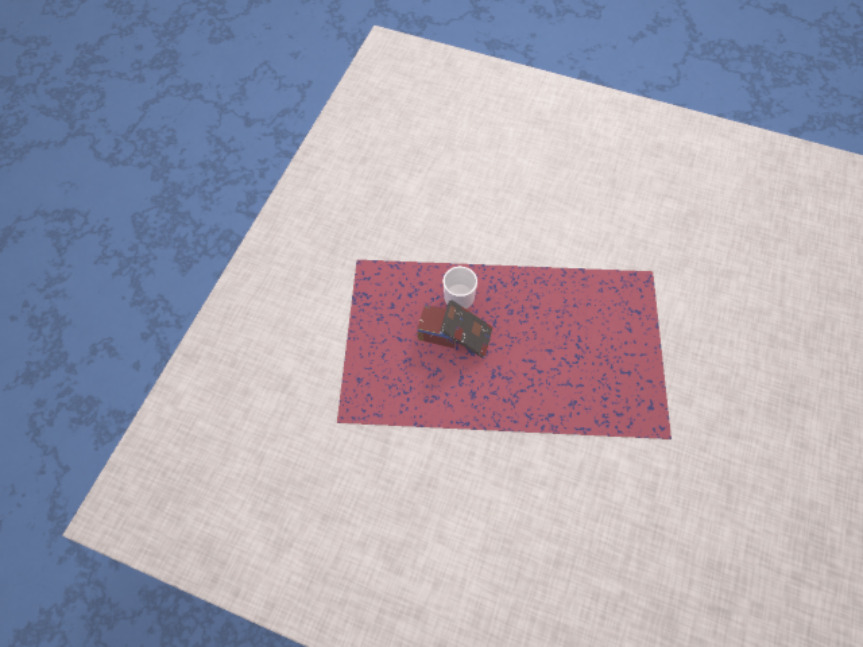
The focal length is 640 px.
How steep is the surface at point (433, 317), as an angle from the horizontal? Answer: Approx. 0 degrees
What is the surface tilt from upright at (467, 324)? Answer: Approx. 48 degrees
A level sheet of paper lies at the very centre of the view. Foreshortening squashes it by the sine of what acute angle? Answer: Approx. 64 degrees
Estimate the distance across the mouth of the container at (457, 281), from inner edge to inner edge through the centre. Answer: Approx. 5.2 cm
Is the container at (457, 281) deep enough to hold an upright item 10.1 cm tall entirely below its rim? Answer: No
